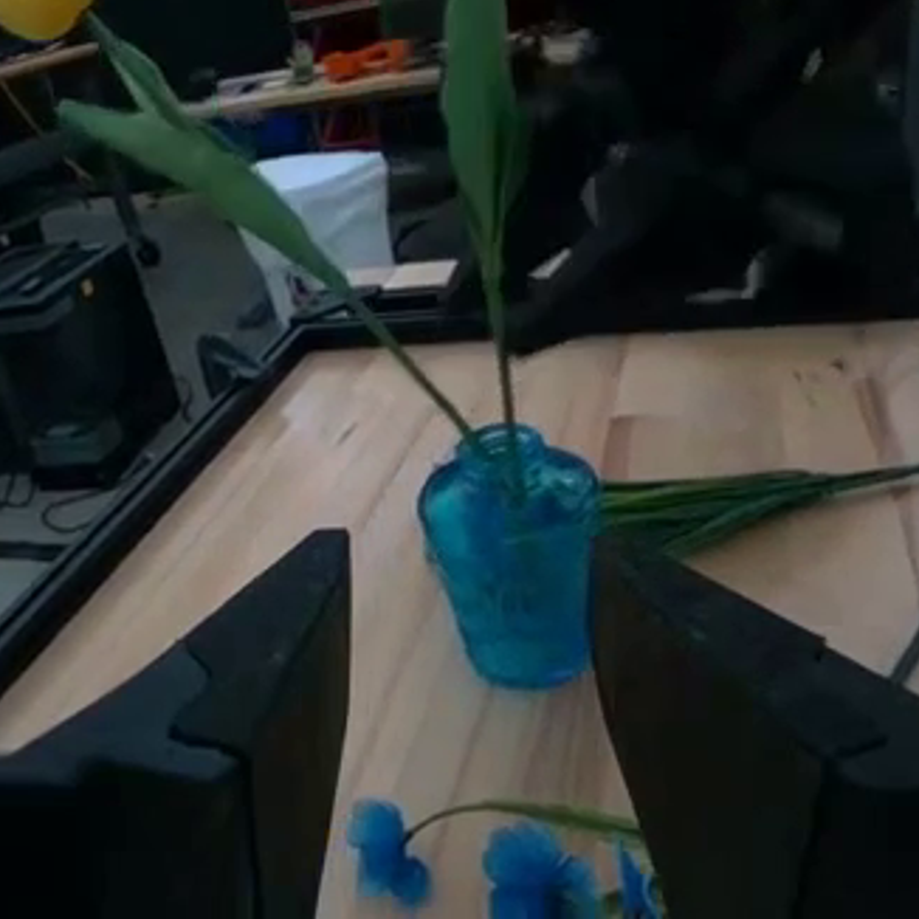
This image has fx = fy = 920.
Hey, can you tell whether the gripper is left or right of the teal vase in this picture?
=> Left.
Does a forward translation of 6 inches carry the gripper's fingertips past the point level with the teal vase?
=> No.
